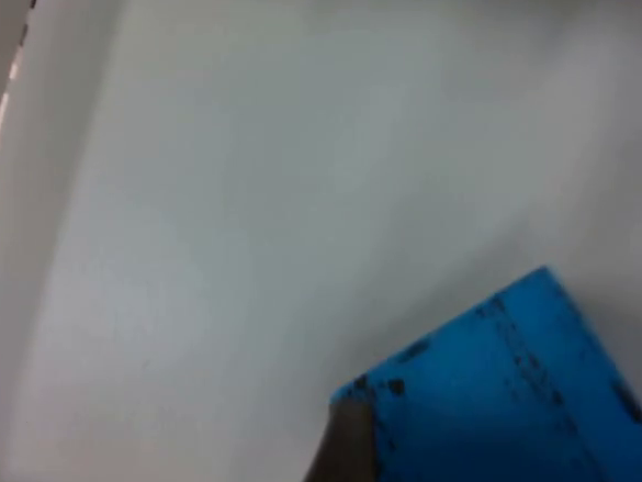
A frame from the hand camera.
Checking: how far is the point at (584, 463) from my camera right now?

Around 118 millimetres.

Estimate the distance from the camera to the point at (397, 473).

The camera is 124 millimetres from the point at (397, 473).

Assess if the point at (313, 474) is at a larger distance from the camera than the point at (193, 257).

No

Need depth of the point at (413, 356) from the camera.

Depth: 130 millimetres.

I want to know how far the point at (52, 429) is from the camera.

199 millimetres from the camera.

